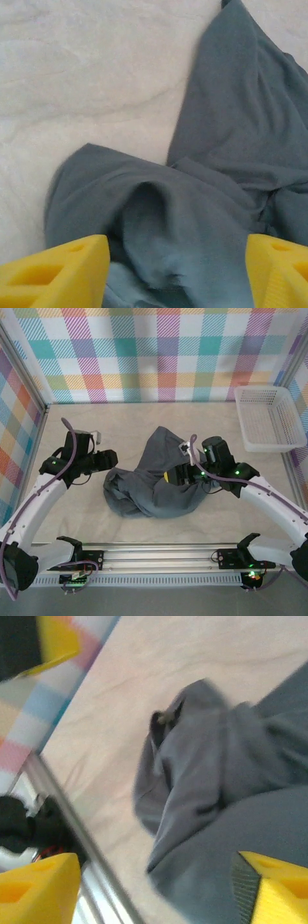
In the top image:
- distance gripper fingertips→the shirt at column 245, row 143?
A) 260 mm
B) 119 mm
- A)
